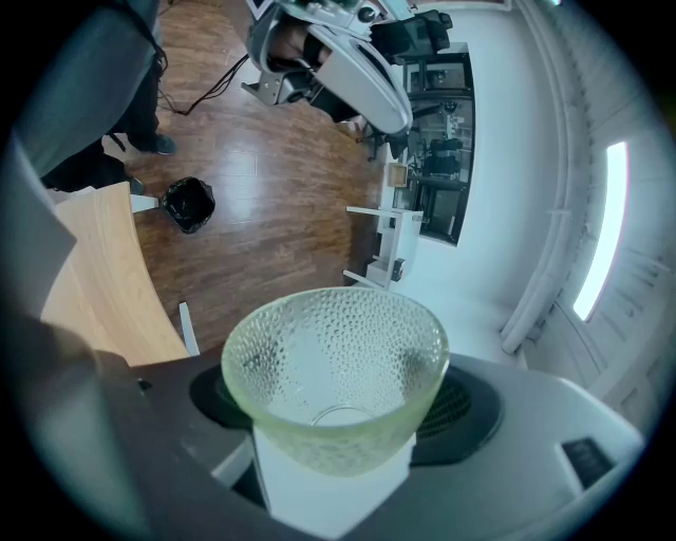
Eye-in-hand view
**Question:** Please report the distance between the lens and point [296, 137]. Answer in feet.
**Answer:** 3.7

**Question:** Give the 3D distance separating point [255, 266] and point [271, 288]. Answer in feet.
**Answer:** 0.9

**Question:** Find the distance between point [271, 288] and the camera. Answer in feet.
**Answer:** 4.6

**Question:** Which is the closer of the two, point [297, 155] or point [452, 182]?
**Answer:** point [297, 155]

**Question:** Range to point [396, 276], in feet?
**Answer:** 5.5

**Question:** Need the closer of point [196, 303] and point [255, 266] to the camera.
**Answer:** point [196, 303]

